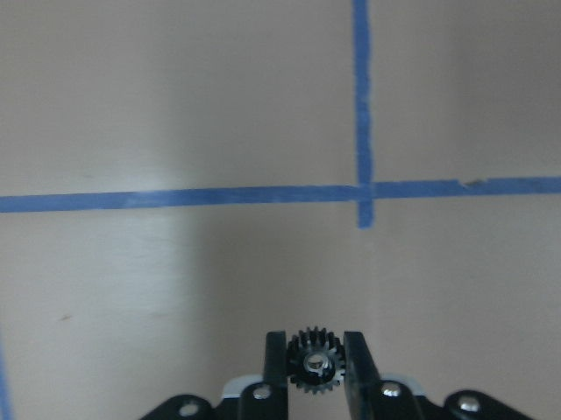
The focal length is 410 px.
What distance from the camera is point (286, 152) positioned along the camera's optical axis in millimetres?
237

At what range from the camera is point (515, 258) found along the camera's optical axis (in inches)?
9.57

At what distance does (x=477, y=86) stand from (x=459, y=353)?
0.528ft

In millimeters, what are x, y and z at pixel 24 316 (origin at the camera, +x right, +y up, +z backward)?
(-164, -67, -257)

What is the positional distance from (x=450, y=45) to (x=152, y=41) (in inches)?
6.56

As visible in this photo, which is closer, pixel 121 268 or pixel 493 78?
pixel 493 78

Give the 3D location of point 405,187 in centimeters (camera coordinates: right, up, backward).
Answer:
(7.2, 1.4, -23.8)

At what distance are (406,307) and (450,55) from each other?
0.489 ft

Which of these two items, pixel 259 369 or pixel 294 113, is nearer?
pixel 294 113

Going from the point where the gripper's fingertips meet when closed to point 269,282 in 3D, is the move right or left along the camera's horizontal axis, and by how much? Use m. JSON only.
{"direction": "left", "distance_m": 0.021}

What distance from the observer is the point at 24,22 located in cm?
22.8

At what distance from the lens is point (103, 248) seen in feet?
0.815

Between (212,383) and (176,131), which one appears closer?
(176,131)

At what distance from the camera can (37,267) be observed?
251mm

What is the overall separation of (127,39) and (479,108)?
0.666 feet

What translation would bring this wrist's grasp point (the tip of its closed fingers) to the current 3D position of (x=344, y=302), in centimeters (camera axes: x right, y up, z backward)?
(2.5, 0.2, -9.0)

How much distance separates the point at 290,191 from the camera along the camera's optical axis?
0.787ft

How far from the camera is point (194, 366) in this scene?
0.259 m

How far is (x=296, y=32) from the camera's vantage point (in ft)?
0.742

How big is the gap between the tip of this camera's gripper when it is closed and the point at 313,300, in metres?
0.090

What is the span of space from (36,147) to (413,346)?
25.8cm

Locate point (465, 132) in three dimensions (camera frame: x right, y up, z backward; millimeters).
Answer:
(105, 45, -233)

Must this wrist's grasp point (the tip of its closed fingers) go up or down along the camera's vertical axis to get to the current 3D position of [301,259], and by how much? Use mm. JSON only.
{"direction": "up", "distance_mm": 28}

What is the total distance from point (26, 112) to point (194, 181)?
10.5 cm

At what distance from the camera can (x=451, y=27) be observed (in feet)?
0.735
